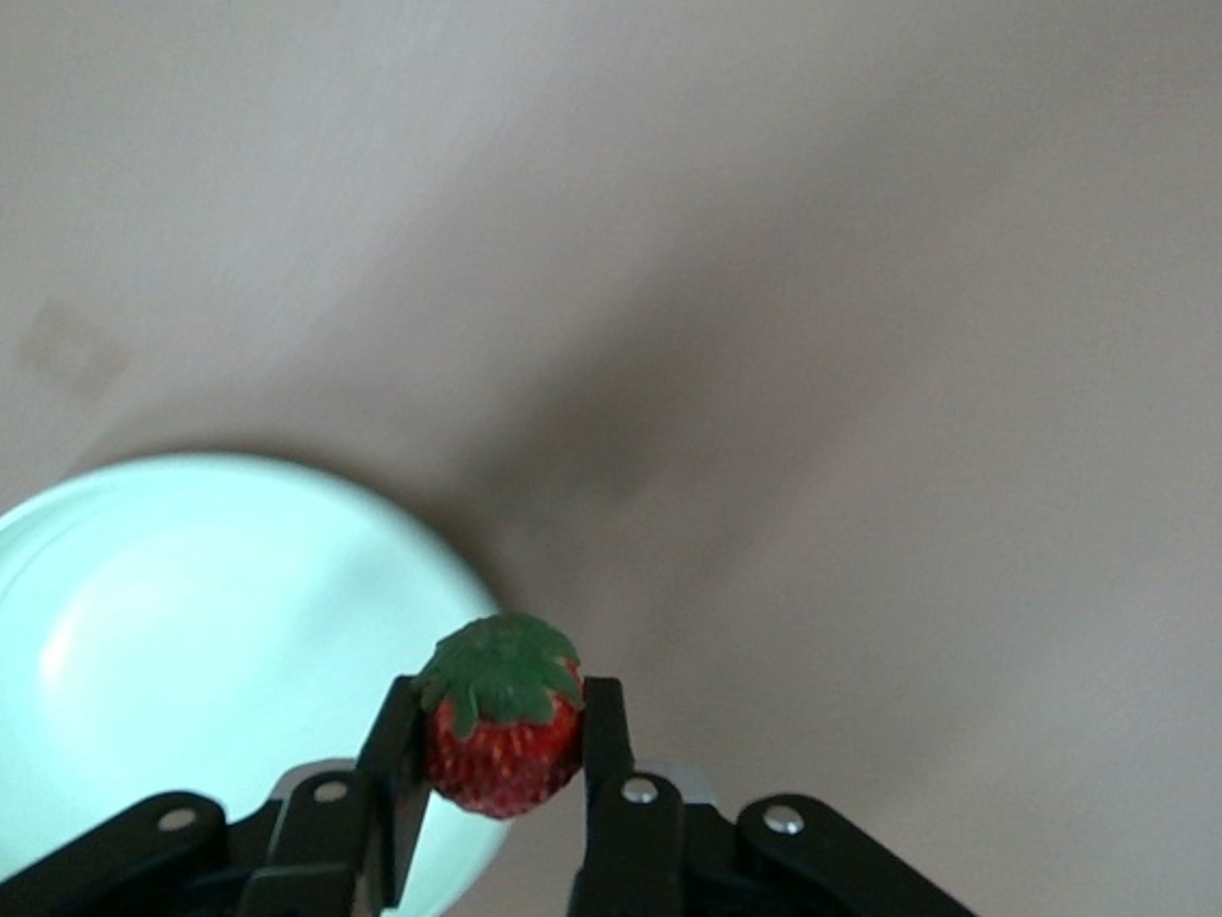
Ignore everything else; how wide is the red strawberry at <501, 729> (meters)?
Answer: Best guess: 0.026 m.
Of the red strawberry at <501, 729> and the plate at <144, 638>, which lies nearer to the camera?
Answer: The red strawberry is in front.
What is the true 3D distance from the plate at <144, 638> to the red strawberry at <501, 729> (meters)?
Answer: About 0.187 m.
